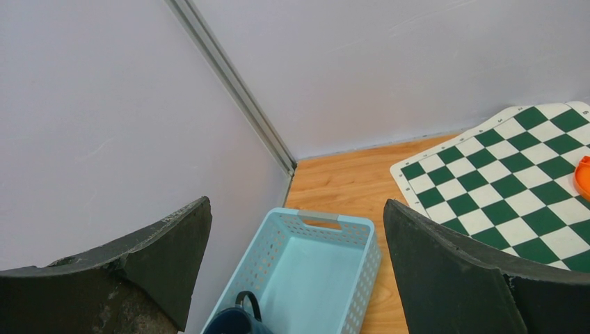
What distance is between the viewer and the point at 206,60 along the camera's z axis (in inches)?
23.25

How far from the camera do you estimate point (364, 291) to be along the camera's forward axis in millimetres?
425

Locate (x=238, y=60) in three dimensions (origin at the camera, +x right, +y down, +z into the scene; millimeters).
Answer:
(-127, -223, 615)

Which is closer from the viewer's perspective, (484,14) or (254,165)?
(484,14)

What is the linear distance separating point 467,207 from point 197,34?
56.8 cm

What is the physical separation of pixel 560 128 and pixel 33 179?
2.484 feet

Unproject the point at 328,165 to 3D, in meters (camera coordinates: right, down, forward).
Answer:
(0.065, -0.011, 0.708)

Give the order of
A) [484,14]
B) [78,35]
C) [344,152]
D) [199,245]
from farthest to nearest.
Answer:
[344,152] > [484,14] > [78,35] > [199,245]

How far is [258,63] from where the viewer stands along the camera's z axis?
1.997 ft

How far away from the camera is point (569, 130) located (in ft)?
1.61

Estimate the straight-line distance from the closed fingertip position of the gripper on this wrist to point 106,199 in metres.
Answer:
0.35

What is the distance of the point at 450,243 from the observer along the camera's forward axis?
3.55 inches

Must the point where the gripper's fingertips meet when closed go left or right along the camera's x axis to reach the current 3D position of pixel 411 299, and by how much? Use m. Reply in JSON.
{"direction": "right", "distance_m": 0.043}

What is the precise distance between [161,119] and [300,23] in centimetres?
29.1

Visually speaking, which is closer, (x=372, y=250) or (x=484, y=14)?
(x=372, y=250)

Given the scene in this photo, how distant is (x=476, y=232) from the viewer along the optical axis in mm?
447

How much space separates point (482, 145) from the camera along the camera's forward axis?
1.798 ft

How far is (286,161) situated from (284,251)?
0.27 metres

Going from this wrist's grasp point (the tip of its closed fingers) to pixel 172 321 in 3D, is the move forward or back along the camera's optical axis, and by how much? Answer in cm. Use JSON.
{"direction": "back", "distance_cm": 4.7}

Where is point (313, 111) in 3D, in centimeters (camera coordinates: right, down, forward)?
(2.9, -12.8, 66.6)

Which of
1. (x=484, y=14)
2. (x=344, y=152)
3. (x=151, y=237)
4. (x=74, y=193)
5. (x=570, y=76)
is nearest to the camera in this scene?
(x=151, y=237)

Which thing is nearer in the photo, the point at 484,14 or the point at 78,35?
the point at 78,35

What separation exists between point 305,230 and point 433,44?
39.5 centimetres

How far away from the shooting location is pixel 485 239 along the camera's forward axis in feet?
1.43

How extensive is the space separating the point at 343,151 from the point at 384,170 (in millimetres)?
141

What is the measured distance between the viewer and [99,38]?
0.41 meters

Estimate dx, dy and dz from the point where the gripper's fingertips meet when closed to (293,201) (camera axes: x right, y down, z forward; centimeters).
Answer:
(-1.3, 5.3, 52.4)
